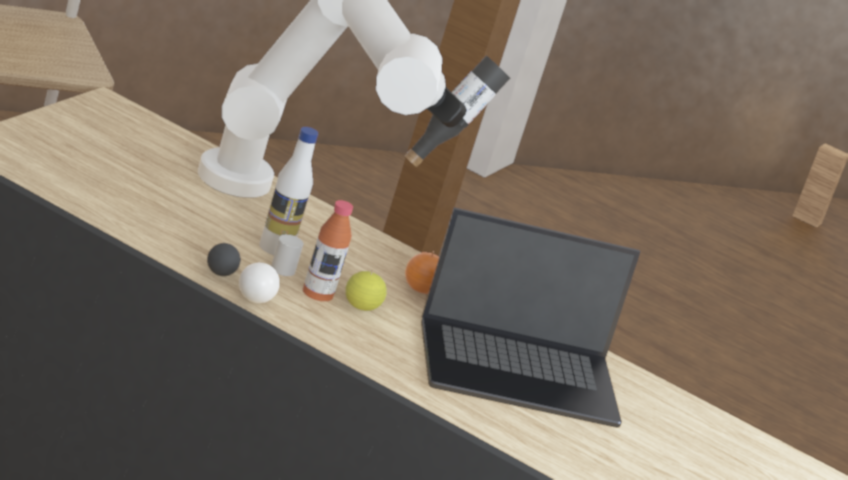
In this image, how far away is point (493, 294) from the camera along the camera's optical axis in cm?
402.6

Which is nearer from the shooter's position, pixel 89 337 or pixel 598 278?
pixel 89 337

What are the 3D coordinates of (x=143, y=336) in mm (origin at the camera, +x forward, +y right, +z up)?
(3642, -432, -148)

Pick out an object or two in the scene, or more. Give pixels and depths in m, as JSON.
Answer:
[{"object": "ball", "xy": [259, 282], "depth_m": 3.891}]

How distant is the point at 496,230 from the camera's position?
156.86 inches

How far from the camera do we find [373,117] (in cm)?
692.8

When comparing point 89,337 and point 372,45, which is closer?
point 89,337

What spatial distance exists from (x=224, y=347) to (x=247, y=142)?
0.75 meters

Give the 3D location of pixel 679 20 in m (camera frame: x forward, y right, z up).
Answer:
(7.121, 0.769, 0.660)

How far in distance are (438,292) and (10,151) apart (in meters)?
0.81

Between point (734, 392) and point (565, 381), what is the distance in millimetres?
2356

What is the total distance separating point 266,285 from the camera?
12.777 ft

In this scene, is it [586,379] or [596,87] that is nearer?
[586,379]

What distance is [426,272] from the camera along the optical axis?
4092 millimetres

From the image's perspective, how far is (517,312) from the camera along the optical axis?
404.2cm

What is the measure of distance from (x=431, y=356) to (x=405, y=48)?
1.716 ft

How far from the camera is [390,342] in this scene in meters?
3.94

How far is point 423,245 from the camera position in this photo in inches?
231.00
